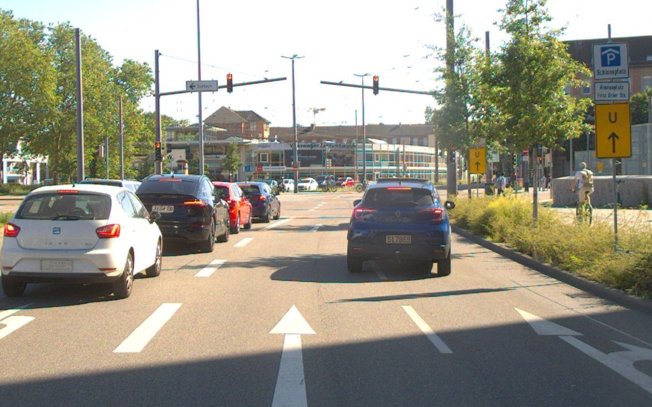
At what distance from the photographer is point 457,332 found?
8.82 metres

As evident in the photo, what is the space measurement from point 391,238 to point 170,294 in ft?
13.7

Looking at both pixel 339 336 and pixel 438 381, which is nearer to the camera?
pixel 438 381

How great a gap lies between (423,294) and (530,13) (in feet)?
34.2

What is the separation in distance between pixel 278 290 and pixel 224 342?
12.7 ft

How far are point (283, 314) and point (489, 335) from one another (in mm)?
2454

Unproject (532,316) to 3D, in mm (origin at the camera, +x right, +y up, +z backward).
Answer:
(2431, -1268, -9940)

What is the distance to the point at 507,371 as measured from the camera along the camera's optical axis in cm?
696

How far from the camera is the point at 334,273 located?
1420 cm

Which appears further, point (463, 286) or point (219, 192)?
point (219, 192)

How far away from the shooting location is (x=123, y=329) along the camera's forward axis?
339 inches

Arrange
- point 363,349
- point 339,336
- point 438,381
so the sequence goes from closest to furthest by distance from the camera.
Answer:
point 438,381 < point 363,349 < point 339,336

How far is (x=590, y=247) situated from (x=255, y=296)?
6574 millimetres

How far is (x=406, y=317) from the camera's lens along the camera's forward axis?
9.64 meters

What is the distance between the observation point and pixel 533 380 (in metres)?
6.75

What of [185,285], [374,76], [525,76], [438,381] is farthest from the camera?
[374,76]

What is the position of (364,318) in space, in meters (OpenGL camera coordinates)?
(0.43, -1.26, -9.54)

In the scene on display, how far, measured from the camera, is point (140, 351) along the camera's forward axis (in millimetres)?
7573

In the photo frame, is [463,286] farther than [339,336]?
Yes

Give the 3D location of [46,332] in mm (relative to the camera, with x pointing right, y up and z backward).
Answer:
(-2858, -1262, -8410)

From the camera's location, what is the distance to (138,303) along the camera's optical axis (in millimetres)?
10431

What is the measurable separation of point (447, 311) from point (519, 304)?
4.16 ft

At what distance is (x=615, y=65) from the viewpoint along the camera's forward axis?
1422cm
